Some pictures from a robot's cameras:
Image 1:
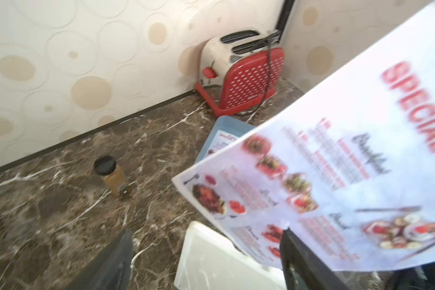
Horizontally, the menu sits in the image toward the right.
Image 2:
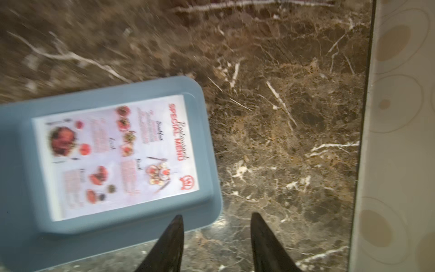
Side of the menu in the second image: left.
